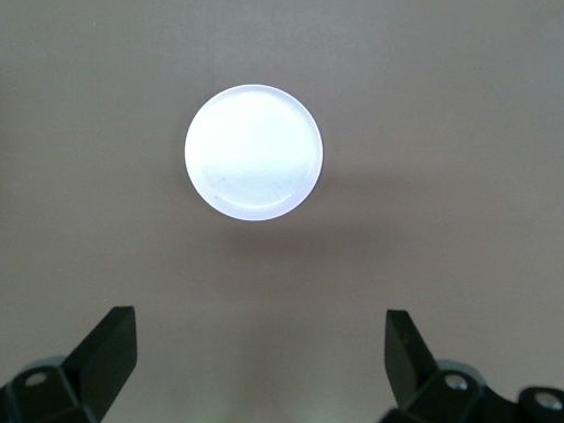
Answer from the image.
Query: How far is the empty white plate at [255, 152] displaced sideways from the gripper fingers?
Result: left by 37 mm
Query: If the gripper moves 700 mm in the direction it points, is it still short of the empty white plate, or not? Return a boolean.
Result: false
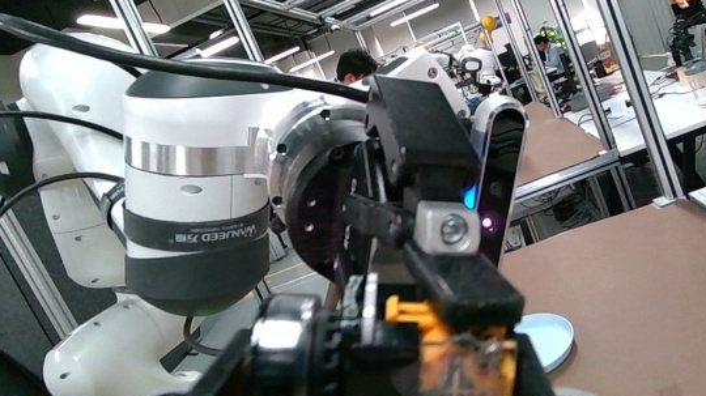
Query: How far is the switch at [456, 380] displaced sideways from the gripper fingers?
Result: right by 19 mm
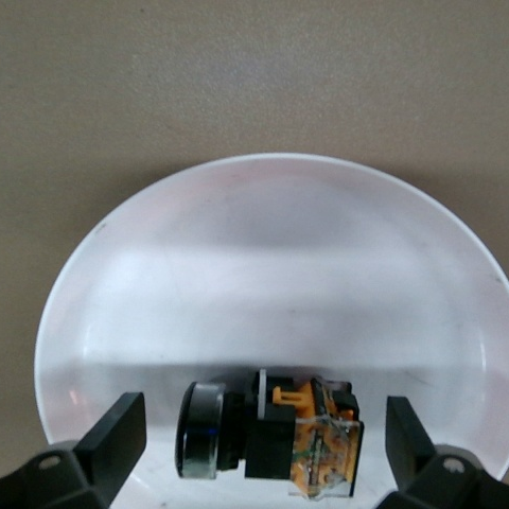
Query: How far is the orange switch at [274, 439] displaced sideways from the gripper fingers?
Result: right by 3 mm
